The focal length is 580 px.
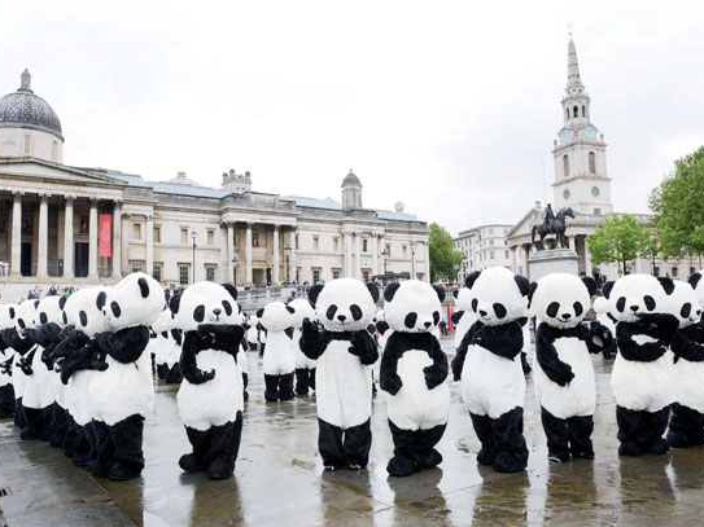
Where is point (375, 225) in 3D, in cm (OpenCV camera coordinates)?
(277, -447, 6857)

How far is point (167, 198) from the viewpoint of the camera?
184 feet

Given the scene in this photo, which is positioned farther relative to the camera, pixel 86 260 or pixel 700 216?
pixel 86 260

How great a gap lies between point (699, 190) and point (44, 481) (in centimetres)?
4626

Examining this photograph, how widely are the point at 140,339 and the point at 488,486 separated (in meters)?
4.15

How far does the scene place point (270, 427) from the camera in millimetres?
9381

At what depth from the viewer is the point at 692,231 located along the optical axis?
4312 centimetres

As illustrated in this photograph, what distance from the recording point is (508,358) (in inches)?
254

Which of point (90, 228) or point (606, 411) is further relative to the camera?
point (90, 228)

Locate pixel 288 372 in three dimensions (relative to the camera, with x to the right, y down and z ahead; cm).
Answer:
(-136, 232, 1230)

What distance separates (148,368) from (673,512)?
5.64 meters

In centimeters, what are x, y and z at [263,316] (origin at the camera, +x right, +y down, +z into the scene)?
(-191, 115, 1250)

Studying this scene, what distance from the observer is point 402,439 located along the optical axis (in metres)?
6.47

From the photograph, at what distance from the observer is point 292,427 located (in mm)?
9319

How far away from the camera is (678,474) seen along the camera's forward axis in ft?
19.7

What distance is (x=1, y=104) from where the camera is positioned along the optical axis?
49.9m

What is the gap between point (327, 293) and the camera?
6.93 metres

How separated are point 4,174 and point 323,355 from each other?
153 ft

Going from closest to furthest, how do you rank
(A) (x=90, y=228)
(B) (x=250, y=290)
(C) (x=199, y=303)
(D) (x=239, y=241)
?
1. (C) (x=199, y=303)
2. (B) (x=250, y=290)
3. (A) (x=90, y=228)
4. (D) (x=239, y=241)

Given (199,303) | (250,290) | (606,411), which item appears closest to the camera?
(199,303)

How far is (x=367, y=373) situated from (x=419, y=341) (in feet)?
2.63

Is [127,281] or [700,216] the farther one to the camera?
[700,216]

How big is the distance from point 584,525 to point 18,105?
56.7m
